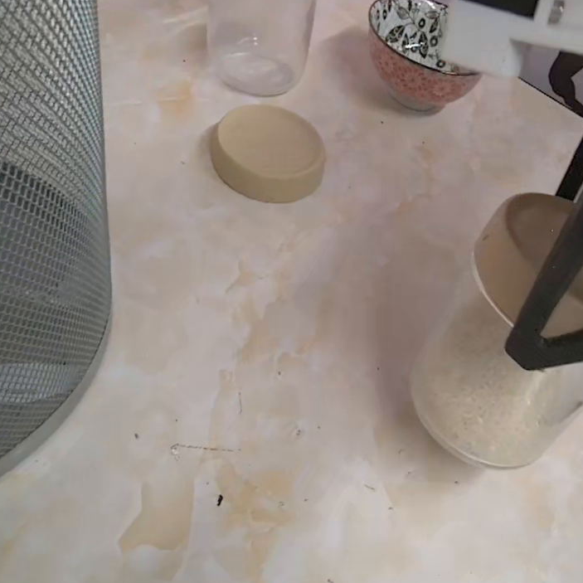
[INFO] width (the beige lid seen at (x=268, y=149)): 8 cm
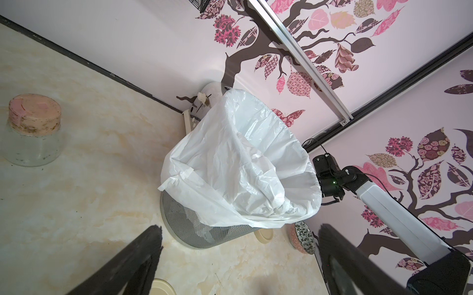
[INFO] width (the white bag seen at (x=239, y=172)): 20 cm
